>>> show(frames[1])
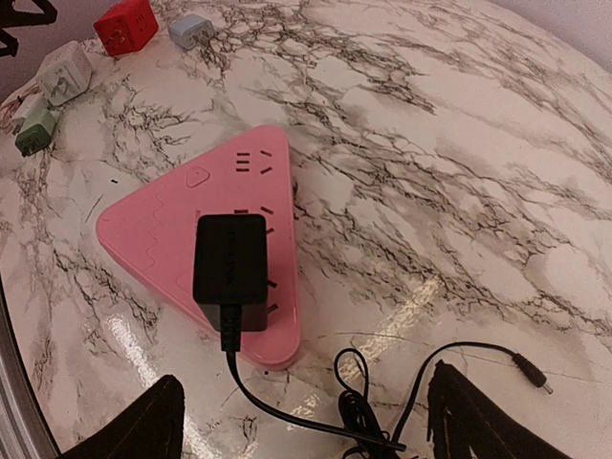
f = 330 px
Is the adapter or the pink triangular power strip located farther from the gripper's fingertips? The pink triangular power strip.
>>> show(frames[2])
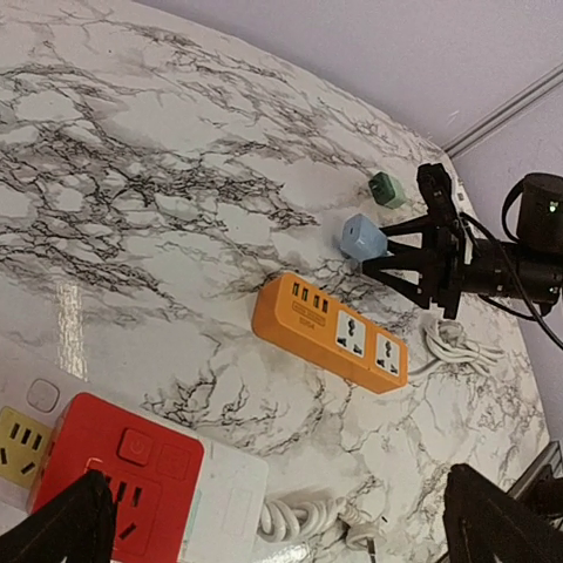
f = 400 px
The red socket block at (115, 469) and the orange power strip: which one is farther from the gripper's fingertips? The orange power strip.
